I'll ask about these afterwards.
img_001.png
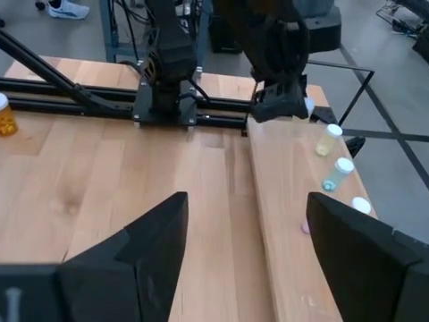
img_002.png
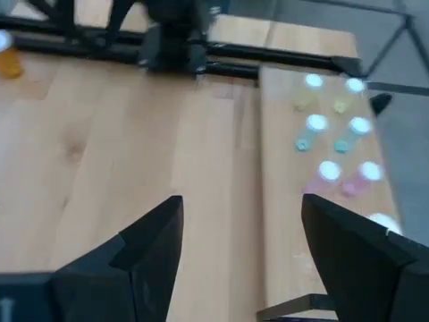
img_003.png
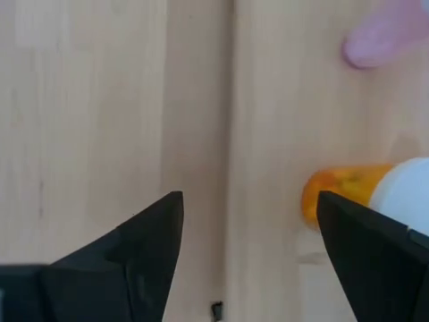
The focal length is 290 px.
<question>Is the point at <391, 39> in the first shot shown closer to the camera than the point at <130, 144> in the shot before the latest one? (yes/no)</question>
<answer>no</answer>
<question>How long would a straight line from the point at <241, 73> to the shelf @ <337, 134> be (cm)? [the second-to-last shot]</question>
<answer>21.8 centimetres</answer>
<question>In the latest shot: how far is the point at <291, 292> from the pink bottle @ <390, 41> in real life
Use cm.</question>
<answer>13.0 centimetres</answer>
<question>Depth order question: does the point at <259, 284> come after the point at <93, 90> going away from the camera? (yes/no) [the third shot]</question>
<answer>no</answer>
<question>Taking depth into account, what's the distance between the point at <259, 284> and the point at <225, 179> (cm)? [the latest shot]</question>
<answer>6.9 centimetres</answer>
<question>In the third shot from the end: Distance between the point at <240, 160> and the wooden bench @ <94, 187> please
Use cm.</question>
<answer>26.3 centimetres</answer>
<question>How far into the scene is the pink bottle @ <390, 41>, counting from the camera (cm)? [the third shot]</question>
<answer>12.7 centimetres</answer>
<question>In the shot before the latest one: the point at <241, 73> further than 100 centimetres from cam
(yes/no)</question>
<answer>no</answer>
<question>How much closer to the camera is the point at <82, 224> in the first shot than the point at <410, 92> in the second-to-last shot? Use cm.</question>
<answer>134.7 centimetres</answer>
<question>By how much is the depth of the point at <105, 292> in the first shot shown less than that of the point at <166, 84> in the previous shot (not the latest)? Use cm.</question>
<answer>49.6 centimetres</answer>
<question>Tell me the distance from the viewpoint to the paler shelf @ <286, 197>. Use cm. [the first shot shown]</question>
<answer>46.6 centimetres</answer>
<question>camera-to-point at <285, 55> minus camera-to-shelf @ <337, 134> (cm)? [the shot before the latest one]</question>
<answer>12.1 centimetres</answer>
